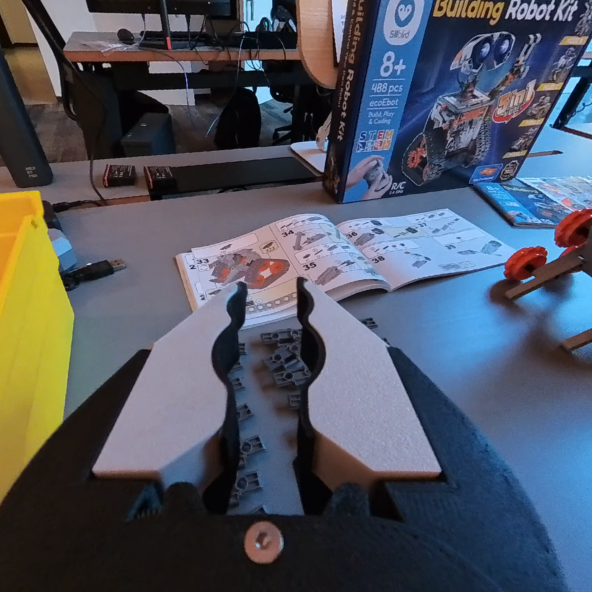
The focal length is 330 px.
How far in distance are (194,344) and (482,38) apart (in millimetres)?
486

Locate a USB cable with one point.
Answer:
(94, 269)

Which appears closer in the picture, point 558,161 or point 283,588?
point 283,588

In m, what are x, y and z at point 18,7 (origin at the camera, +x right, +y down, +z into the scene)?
(-3.934, -4.045, 4.593)

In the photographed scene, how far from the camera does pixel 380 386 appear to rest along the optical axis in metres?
0.082

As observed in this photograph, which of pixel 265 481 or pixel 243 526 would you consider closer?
pixel 243 526

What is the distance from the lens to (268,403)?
8.67 inches

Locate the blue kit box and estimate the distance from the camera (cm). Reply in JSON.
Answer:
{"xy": [454, 82], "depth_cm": 41.8}

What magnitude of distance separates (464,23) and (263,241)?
1.030ft

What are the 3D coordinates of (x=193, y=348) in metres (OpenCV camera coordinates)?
(-0.030, 0.015, 0.093)

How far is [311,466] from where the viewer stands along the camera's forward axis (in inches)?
2.90

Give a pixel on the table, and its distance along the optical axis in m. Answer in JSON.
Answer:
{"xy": [476, 409], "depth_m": 0.233}

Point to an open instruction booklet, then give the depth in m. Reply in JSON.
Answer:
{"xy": [344, 252], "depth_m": 0.331}

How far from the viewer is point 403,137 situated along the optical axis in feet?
1.435

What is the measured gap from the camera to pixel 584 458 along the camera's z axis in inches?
8.37

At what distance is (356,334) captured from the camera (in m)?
0.101

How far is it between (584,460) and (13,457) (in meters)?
0.308

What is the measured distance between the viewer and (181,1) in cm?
131.0

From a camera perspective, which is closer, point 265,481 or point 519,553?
point 519,553

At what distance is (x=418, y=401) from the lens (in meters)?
0.079

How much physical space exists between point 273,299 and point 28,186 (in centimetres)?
40.7
